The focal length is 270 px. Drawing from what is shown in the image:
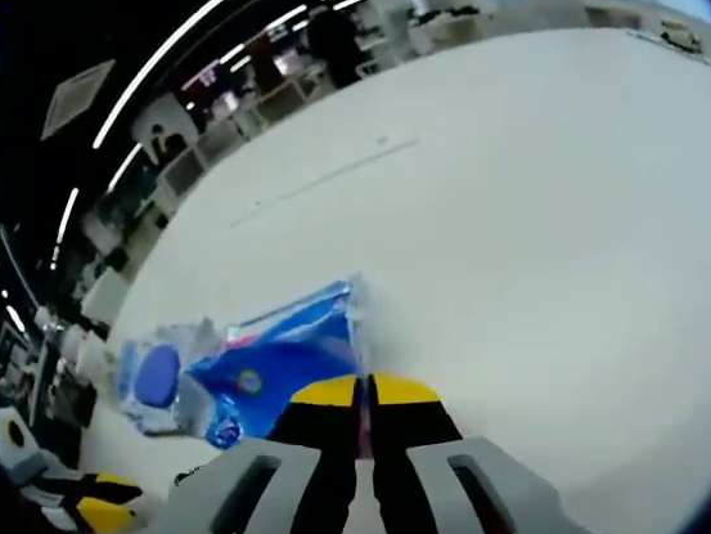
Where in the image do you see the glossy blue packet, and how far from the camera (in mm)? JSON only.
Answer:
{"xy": [269, 373], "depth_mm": 150}

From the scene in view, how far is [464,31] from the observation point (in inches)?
73.64

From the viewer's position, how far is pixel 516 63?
333mm

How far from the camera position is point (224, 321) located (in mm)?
239

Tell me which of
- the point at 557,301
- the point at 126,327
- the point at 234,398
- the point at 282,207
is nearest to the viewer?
the point at 557,301

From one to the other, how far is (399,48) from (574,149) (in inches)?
81.10

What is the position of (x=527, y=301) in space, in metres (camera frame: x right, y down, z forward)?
(0.090, 0.019, 0.122)

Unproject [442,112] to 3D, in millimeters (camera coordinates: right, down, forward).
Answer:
(116, -203, 306)

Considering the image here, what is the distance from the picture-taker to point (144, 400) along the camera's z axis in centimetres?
20.3

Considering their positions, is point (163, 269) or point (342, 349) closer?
point (342, 349)

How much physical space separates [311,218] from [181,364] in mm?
200

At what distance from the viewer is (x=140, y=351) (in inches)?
10.31

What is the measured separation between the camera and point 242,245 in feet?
1.057

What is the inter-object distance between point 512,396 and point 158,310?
45.2cm

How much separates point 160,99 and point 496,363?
461.5 centimetres

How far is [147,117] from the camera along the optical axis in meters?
2.691

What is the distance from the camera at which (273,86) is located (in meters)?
1.769

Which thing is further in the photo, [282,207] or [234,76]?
[234,76]
